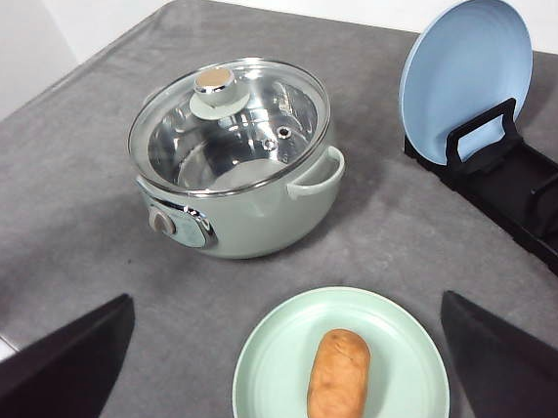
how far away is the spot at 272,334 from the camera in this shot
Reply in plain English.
Somewhere near 47.0cm.
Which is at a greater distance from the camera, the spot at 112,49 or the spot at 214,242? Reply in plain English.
The spot at 112,49 is the farther one.
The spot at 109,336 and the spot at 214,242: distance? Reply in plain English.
My estimate is 39.7cm.
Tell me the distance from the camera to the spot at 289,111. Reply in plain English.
Close to 57.9cm.
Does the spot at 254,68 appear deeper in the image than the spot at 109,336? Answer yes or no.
yes
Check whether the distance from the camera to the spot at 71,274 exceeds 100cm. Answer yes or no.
no
